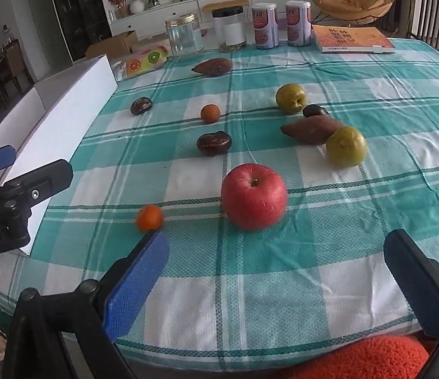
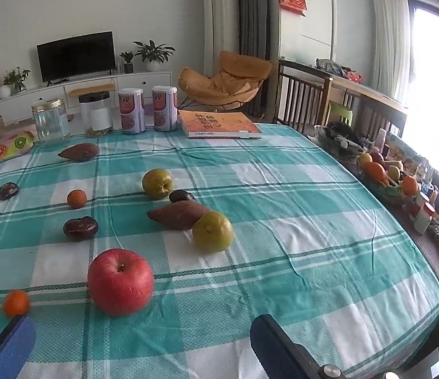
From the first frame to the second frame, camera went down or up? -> Up
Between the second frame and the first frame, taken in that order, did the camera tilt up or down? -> Down
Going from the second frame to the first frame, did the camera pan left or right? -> Left
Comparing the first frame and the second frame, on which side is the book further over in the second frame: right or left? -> Left
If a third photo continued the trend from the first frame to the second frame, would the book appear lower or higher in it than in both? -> Lower
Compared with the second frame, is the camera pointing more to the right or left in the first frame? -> Left
